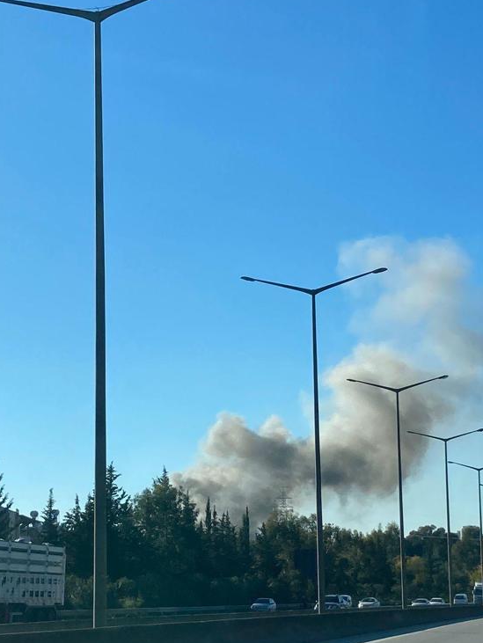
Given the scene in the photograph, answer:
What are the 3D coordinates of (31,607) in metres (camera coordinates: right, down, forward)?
(-8.20, 11.14, 41.54)

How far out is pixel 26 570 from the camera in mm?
41614

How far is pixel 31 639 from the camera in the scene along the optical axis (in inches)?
613

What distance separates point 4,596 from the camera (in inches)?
1556

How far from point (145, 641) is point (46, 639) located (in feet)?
13.6

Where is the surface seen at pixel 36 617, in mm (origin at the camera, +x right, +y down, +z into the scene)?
(-8066, 11659, 41895)

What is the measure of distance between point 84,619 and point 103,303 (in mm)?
26743

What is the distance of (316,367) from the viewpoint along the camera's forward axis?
38.1 metres

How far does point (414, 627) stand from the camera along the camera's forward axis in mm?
44998

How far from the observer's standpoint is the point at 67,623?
130 feet

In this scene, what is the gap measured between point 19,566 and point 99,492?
23.2 meters

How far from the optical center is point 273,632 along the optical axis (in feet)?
90.8

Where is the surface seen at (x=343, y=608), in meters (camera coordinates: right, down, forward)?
(7.21, 20.24, 75.15)

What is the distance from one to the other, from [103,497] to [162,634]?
343 centimetres

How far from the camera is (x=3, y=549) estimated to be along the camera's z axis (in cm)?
3967

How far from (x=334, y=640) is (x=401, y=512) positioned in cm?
2140

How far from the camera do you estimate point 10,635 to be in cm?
1510

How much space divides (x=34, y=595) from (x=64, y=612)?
4.12 metres
